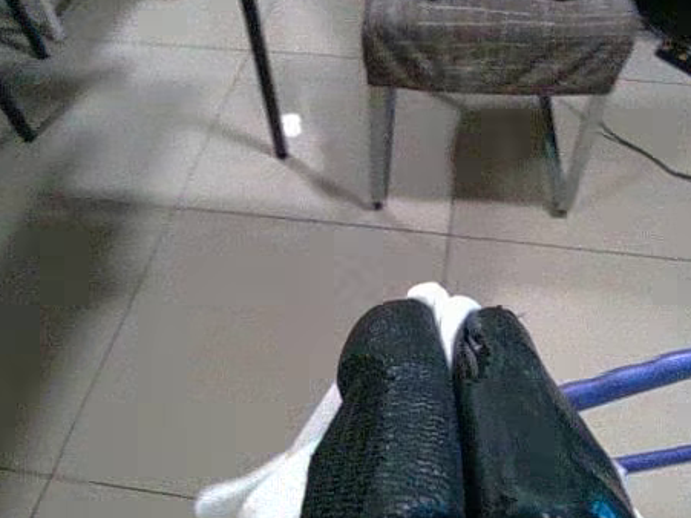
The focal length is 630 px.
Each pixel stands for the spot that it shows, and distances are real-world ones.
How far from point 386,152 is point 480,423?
104.8 centimetres

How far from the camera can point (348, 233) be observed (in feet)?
3.734

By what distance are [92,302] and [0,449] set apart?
259mm

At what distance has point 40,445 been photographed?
934 mm

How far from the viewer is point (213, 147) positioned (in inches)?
50.40

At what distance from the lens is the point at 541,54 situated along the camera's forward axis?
0.905 meters

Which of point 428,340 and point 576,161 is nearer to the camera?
point 428,340

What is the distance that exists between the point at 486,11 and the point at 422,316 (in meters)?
0.896

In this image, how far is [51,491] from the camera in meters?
0.895

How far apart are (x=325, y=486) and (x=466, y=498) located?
0.014m

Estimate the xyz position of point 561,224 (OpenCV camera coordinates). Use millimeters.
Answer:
(398, -62, 1135)

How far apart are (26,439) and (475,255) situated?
0.764m

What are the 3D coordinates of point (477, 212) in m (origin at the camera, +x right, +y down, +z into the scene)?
(0.245, -0.084, 1.155)

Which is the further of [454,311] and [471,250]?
[471,250]

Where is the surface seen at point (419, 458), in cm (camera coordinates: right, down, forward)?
(0.7, 1.9, 5.9)

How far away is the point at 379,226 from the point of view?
114.7 cm

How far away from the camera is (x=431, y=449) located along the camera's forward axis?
0.061 metres

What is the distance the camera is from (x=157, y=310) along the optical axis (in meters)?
1.059

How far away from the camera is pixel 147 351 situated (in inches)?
39.84

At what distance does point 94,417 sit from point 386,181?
0.623 meters

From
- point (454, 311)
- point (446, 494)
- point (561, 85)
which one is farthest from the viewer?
point (561, 85)

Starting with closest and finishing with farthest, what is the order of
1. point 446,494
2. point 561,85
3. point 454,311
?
point 446,494
point 454,311
point 561,85
